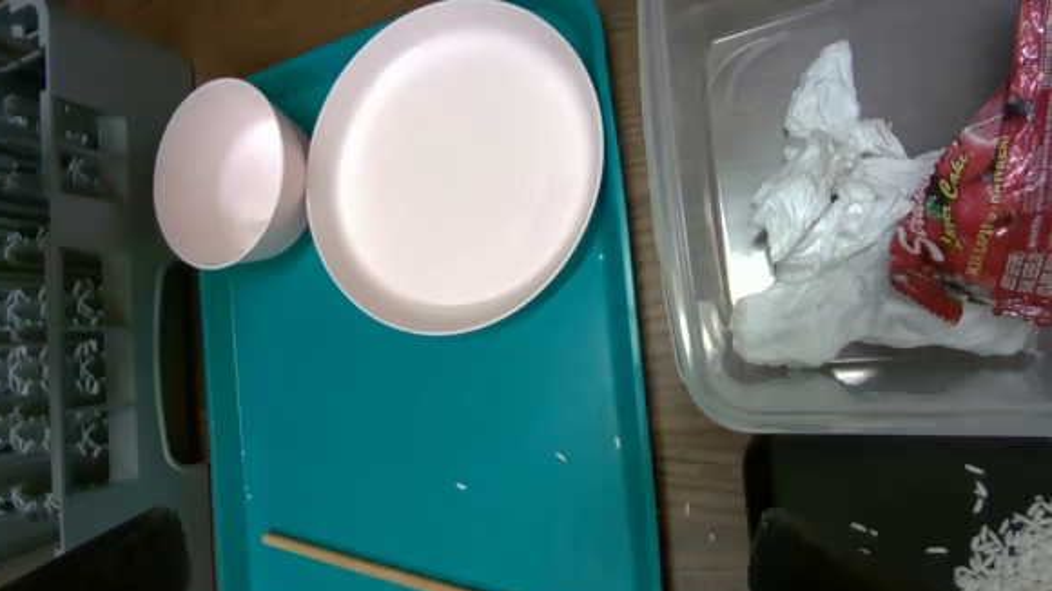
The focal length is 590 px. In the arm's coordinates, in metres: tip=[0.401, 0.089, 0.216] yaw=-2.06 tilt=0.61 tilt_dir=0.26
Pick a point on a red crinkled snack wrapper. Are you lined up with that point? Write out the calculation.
Red crinkled snack wrapper: at (973, 234)
Going straight down, the gripper lands at: (658, 396)
Error right in the picture ≈ 0.112 m
Error up in the picture ≈ 0.069 m
Picture right, in the arm's axes = (cos(yaw), sin(yaw)) = (cos(-2.06), sin(-2.06)) = (-0.470, -0.883)
Picture up, in the arm's axes = (-sin(yaw), cos(yaw)) = (0.883, -0.470)
Move = error right × picture right + error up × picture up = 0.112 × (-0.470, -0.883) + 0.069 × (0.883, -0.470) = (0.008, -0.131) m
New position = tip + move = (0.401, 0.089) + (0.008, -0.131) = (0.409, -0.042) m
Distance to move = √(0.008² + (-0.131)²) = 0.131 m
Lined up (within 0.02 m)? 0.131 ≥ 0.02, so no
